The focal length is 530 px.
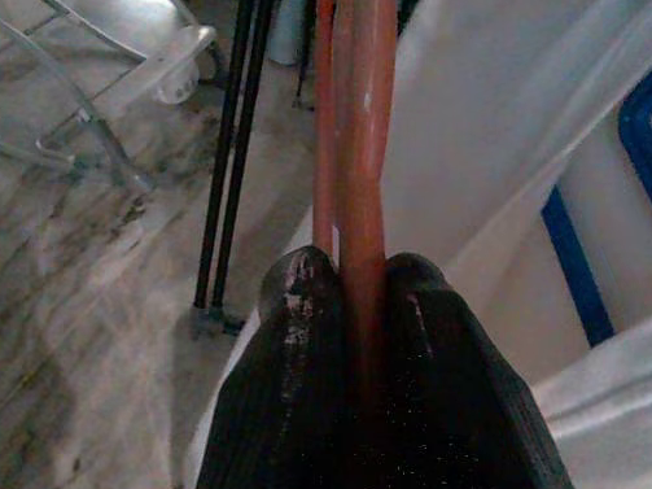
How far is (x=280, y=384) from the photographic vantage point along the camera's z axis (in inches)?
2.35

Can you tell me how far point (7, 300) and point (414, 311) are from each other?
912mm

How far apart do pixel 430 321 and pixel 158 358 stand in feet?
2.638

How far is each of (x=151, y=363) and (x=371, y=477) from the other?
0.793 m

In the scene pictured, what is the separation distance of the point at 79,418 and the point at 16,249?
32.9 centimetres

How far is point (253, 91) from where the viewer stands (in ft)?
2.117

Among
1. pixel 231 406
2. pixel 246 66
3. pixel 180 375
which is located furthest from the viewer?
pixel 180 375

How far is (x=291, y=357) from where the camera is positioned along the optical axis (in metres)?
0.063

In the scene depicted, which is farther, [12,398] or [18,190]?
[18,190]

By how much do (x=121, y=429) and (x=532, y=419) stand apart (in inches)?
30.75

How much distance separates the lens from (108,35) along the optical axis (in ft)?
4.159

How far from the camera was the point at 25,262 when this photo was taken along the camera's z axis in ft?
2.829

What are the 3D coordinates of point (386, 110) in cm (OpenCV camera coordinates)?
(1.0, -2.2, 8.6)

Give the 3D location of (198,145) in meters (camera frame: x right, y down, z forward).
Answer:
(-0.268, -0.208, 1.108)

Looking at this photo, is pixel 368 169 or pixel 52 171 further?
pixel 52 171

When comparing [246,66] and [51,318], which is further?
[51,318]

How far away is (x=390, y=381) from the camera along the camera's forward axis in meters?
0.074

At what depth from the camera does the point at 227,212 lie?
711mm

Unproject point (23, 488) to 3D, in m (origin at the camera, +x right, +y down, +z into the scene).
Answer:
(-0.396, 0.320, 0.665)

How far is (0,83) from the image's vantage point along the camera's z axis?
109.9 cm

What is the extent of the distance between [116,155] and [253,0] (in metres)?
0.425

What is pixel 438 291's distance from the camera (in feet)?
0.243

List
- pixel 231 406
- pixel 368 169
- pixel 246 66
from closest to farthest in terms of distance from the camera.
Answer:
pixel 231 406, pixel 368 169, pixel 246 66
